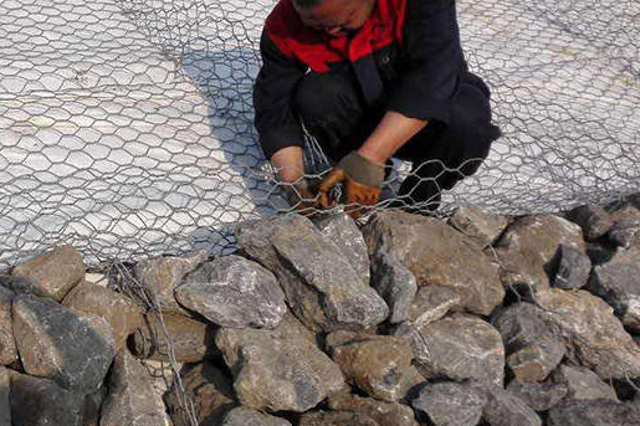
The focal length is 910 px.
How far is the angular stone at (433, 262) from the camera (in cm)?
237.7
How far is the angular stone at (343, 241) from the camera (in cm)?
234.6
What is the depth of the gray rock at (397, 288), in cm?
224.6
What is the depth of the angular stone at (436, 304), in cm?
226.8
